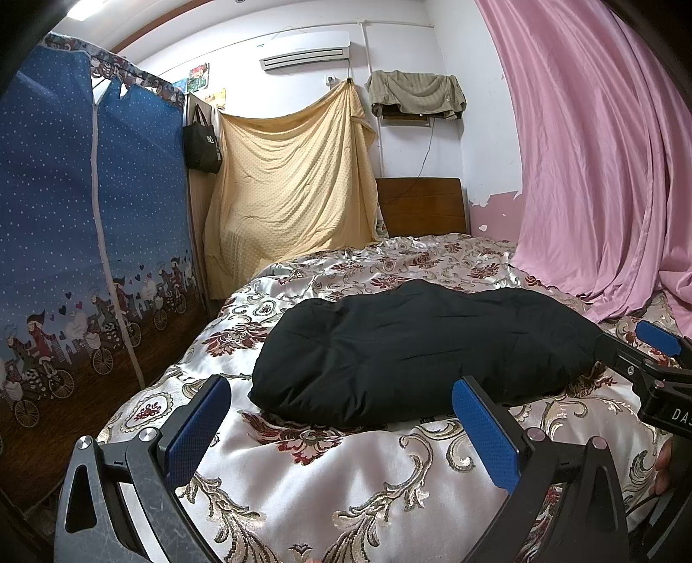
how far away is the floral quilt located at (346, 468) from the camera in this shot 16.7cm.
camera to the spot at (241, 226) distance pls 143.8cm.
